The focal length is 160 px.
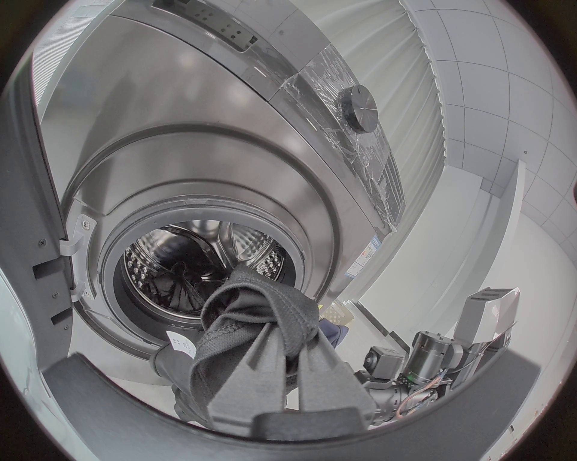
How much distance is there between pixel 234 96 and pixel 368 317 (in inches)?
106.36

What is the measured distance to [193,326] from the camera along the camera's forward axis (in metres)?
0.287

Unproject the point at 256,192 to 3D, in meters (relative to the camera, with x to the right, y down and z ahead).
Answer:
(-0.035, -0.041, 0.167)

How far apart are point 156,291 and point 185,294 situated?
0.090 meters

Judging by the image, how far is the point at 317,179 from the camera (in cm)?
17.9

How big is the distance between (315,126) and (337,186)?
0.269 ft

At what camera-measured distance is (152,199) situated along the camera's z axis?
117 mm

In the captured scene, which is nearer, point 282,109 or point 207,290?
point 282,109

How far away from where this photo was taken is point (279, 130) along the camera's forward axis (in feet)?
0.432

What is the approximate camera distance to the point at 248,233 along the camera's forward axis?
522mm

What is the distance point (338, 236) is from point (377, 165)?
129 millimetres

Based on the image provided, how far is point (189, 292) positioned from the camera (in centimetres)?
35.3

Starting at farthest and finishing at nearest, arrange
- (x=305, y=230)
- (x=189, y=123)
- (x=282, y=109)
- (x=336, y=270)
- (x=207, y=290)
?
(x=207, y=290)
(x=336, y=270)
(x=305, y=230)
(x=282, y=109)
(x=189, y=123)

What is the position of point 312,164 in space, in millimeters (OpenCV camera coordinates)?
(27, -73, 165)

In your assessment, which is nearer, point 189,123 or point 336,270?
point 189,123

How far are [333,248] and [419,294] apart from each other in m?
2.400

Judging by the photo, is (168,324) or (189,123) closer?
(189,123)

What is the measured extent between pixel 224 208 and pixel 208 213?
0.017 meters

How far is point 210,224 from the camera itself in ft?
1.403

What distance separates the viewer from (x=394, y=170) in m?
0.243

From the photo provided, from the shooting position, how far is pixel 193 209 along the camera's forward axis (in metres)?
0.135

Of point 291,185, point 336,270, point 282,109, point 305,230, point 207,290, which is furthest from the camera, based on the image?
point 207,290

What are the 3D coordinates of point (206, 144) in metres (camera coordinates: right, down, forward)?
(-0.073, -0.077, 0.119)
